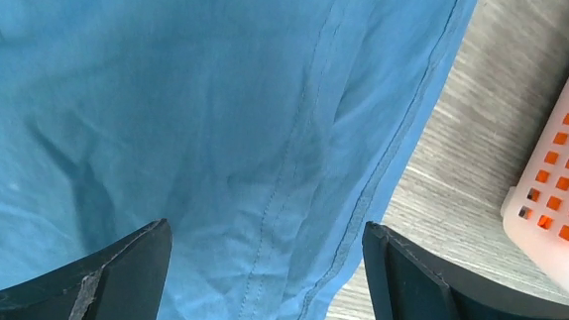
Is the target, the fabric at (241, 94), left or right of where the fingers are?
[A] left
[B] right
A
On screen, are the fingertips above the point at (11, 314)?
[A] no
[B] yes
B
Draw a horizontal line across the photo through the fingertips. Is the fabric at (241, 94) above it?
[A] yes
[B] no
A
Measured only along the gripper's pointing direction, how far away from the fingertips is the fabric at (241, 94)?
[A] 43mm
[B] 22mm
A
